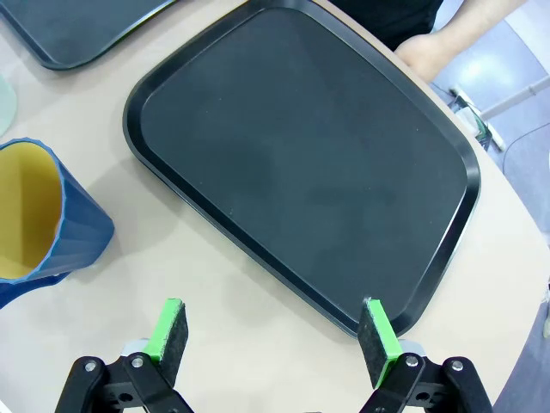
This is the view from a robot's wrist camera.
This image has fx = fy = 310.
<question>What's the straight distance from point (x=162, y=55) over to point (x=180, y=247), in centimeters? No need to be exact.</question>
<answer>19 cm</answer>
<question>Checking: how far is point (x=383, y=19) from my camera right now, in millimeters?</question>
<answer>381 mm</answer>
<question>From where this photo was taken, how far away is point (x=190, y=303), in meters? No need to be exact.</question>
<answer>0.25 m</answer>
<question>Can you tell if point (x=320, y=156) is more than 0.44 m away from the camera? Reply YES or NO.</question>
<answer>NO</answer>
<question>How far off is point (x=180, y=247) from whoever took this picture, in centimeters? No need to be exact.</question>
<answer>25 cm</answer>
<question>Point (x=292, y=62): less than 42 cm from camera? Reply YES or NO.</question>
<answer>YES</answer>
